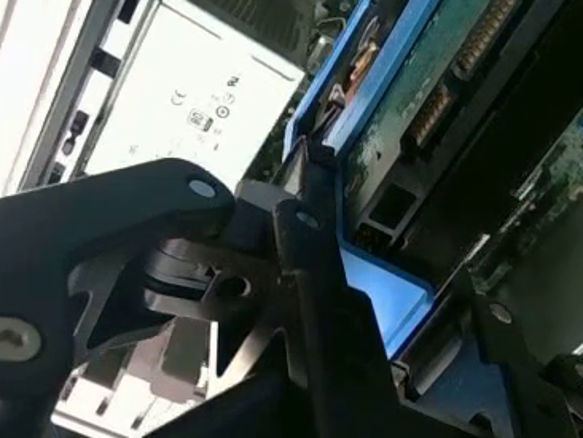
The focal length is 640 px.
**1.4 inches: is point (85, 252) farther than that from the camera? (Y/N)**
Y

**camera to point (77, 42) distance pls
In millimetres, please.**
303 millimetres from the camera.

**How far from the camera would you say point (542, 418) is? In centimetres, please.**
Around 8.9 centimetres.

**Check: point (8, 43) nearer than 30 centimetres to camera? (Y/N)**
N

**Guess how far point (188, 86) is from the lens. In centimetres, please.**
The camera is 32.4 centimetres from point (188, 86).

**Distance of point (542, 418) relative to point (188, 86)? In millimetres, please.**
~268 millimetres

